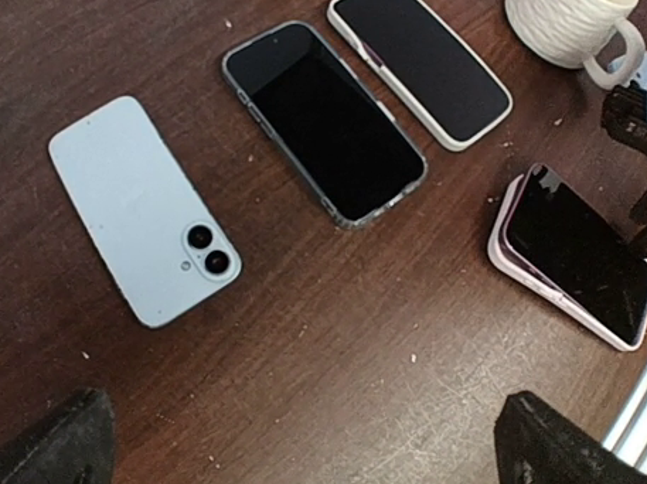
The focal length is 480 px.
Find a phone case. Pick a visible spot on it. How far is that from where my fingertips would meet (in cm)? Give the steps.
Where the fingertips would meet: pixel (306, 426), depth ≈ 9.3 cm
Phone case: pixel (136, 200), depth ≈ 28.0 cm
Forward = object depth - fingertip depth = 28.0 - 9.3 = 18.7 cm
Right of the fingertips ≈ -10.2 cm
Down from the fingertips ≈ -4.0 cm
Total distance = sqrt(forward^2 + right^2 + down^2) = sqrt(18.7^2 + (-10.2)^2 + (-4.0)^2) = 21.7 cm
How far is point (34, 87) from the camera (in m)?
0.31
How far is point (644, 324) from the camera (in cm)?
27.9
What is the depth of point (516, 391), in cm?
26.6
